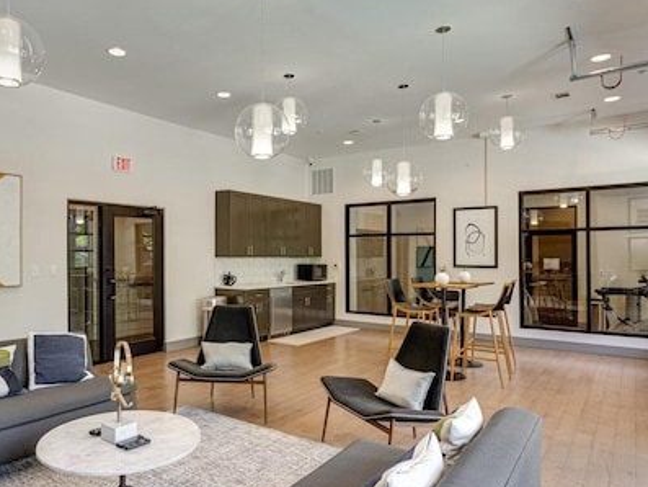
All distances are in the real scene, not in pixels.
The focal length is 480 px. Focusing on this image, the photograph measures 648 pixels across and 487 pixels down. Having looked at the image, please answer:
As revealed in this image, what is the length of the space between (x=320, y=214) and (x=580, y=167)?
438 centimetres

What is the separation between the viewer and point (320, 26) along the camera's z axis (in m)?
4.11

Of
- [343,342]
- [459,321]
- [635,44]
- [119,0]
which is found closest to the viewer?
[119,0]

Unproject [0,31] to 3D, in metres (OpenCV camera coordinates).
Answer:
(-1.83, -1.20, 2.54)

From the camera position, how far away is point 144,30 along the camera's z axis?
13.0 ft

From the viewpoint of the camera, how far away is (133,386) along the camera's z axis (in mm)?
3373

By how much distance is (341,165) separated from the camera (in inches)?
380

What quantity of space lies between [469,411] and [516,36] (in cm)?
362

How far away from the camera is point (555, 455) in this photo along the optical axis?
12.2 ft

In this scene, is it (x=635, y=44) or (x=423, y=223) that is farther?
(x=423, y=223)

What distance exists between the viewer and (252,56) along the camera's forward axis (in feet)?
15.2

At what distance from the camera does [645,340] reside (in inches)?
286

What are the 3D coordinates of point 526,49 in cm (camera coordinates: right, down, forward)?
(183, -179, 483)

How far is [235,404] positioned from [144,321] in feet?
8.36

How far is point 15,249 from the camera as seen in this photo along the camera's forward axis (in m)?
4.76

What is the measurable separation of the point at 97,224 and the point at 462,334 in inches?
190

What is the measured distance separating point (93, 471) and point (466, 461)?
1546 millimetres

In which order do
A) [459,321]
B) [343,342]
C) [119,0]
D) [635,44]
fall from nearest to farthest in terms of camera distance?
1. [119,0]
2. [635,44]
3. [459,321]
4. [343,342]

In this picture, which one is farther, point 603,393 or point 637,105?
point 637,105

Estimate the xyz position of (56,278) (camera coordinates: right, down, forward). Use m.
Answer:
(-3.12, 0.41, 5.25)

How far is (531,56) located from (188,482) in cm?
480

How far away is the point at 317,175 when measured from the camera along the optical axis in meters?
9.88

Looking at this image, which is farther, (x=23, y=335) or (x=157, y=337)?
(x=157, y=337)
